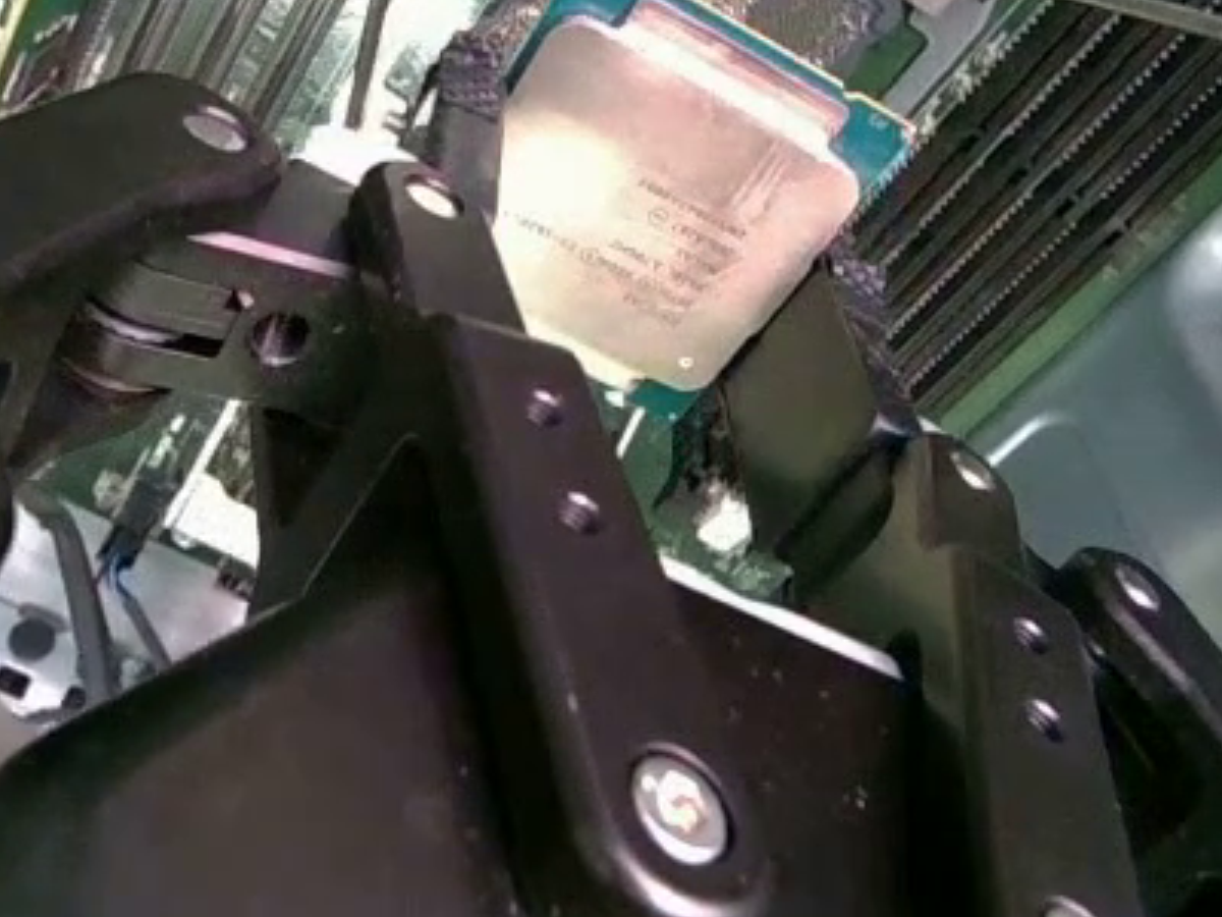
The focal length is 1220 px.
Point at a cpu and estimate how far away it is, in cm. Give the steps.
Location: (688, 187)
Edge pixels: (495, 86), (799, 279)
Size in pixels = √((799 − 495)² + (279 − 86)²) = 360 px
True size ≈ 4.5 cm
Distance = focal length × true size ÷ size in pixels = 1220 × 4.5 ÷ 360 = 15.2 cm
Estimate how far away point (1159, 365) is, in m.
0.193
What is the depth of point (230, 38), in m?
0.184
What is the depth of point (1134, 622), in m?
0.107
